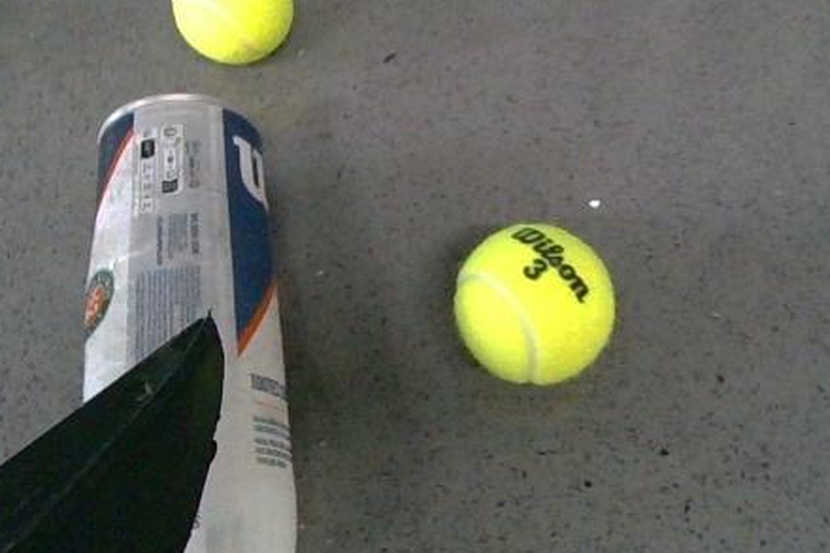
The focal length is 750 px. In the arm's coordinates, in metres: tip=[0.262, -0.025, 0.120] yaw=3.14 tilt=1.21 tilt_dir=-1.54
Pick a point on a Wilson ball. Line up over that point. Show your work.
Wilson ball: pixel (534, 302)
Where the gripper would land: below the picture
Gap right in the picture ≈ 0.010 m
Gap up in the picture ≈ 0.102 m
Picture right, in the arm's axes = (cos(yaw), sin(yaw)) = (cos(3.14), sin(3.14)) = (-1.000, 0.002)
Picture up, in the arm's axes = (-sin(yaw), cos(yaw)) = (-0.002, -1.000)
Move = gap right × picture right + gap up × picture up = 0.010 × (-1.000, 0.002) + 0.102 × (-0.002, -1.000) = (-0.010, -0.102) m
New position = tip + move = (0.262, -0.025) + (-0.010, -0.102) = (0.252, -0.127) m
Distance to move = √((-0.010)² + (-0.102)²) = 0.102 m
Lined up already (within 0.02 m)? 0.102 ≥ 0.02, so no
